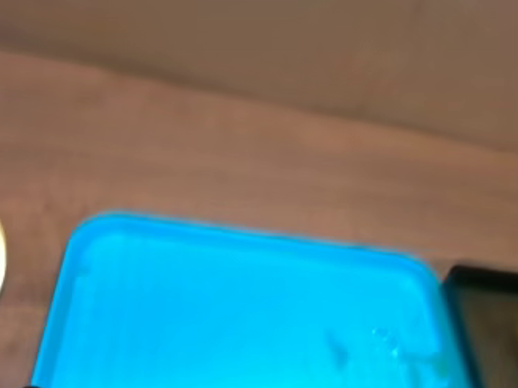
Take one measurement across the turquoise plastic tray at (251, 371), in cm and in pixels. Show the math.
Actual span ≈ 41.3 cm
Edges: (36, 364), (464, 364)
Span in the image = 464 − 36 = 428 px
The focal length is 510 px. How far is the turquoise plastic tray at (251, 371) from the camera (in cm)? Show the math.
Depth = focal length × actual span ÷ span in the image = 510 × 41.3 ÷ 428 = 49.2 cm
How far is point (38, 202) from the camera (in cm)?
51.7
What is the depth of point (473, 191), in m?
0.767
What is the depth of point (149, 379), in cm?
43.9
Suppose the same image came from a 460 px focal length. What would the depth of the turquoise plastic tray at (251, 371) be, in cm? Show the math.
Depth = focal length × actual span ÷ span in the image = 460 × 41.3 ÷ 428 = 44.4 cm
